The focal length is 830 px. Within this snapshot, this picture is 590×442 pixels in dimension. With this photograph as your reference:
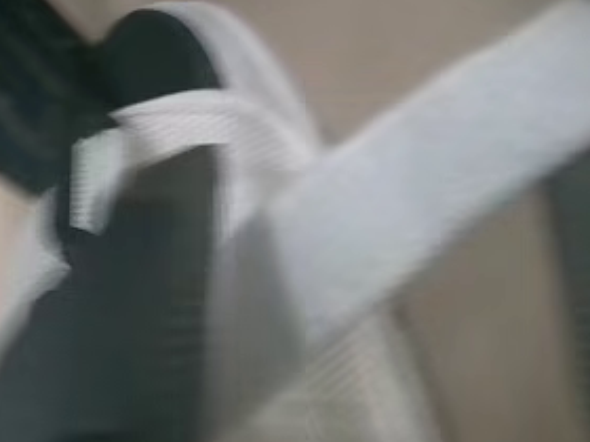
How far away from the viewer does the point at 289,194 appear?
0.337 feet

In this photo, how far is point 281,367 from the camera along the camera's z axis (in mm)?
102

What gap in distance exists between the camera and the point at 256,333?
102 mm

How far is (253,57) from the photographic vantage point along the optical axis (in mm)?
179

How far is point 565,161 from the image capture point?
8.8cm

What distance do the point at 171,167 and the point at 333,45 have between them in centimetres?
9.1

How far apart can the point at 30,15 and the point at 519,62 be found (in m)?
0.122

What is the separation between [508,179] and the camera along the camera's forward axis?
94 millimetres

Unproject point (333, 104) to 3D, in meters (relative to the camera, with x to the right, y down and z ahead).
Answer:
(0.008, -0.024, 0.170)

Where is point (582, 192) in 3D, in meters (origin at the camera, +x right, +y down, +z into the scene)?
(0.029, -0.003, 0.083)

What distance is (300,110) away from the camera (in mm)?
171

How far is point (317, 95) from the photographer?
17.4cm

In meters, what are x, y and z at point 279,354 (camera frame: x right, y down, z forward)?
(-0.002, 0.016, 0.101)

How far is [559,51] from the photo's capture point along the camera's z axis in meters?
0.099

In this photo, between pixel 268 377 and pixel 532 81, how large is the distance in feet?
0.157
